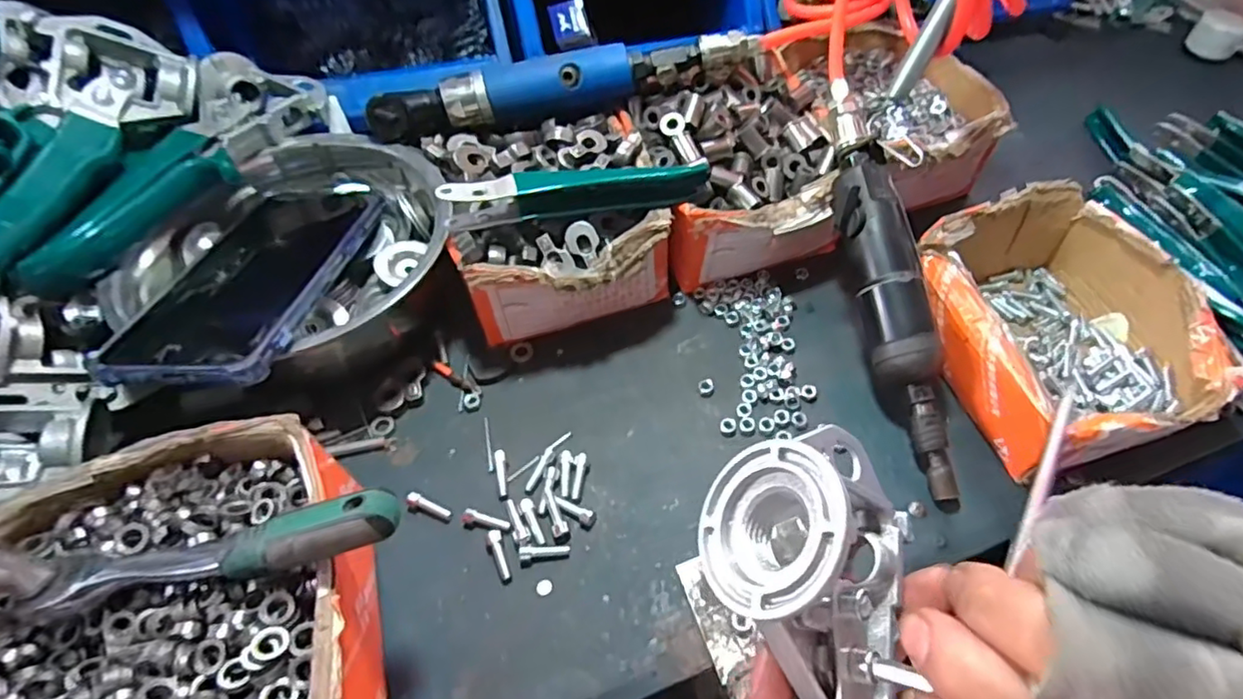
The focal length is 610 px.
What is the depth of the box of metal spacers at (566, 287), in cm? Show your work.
Edges: (449, 254), (672, 222)
Actual size across the view ~ 15.2 cm
Apparent size = sqrt((672 - 449)**2 + (254 - 222)**2) = 225 px
Distance = focal length * actual size / apparent size = 610 * 15.2 / 225 = 41.2 cm
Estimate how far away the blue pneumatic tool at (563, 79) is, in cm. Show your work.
Edges: (366, 121), (760, 50)
Actual size across the view ~ 27.2 cm
Apparent size = sqrt((760 - 366)**2 + (121 - 50)**2) = 400 px
Distance = focal length * actual size / apparent size = 610 * 27.2 / 400 = 41.5 cm
